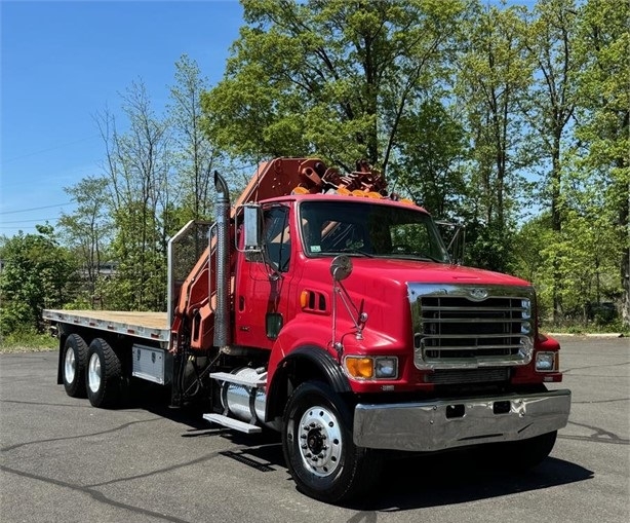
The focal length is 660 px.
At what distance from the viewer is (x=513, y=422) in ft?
17.3

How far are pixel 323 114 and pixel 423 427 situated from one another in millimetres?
22039

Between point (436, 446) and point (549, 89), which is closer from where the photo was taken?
point (436, 446)

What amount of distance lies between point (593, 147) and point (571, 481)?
21.3 metres

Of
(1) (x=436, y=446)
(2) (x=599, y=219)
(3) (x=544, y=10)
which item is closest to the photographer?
(1) (x=436, y=446)

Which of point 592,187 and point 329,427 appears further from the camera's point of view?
point 592,187

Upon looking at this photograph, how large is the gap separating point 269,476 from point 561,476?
2.66 metres

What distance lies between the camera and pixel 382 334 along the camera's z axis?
509 cm

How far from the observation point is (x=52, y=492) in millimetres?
5328

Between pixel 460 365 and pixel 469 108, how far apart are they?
30.0m

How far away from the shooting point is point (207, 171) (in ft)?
99.7

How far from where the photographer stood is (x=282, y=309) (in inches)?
245

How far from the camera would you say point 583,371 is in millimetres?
13422

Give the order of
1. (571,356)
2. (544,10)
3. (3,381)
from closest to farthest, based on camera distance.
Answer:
(3,381) → (571,356) → (544,10)

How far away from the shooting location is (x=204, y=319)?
7.40m

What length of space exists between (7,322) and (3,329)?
60 cm

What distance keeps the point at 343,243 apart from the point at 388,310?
4.50ft

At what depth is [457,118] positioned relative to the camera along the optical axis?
3375cm

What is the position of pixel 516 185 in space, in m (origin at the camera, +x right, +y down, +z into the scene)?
(10.21, -3.85, 33.25)

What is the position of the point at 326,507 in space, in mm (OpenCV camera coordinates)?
(90, 1876, 5023)

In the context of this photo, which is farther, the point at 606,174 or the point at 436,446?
the point at 606,174

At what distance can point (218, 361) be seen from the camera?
739cm

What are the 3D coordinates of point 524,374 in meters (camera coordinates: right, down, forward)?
(1.82, 0.98, 5.71)
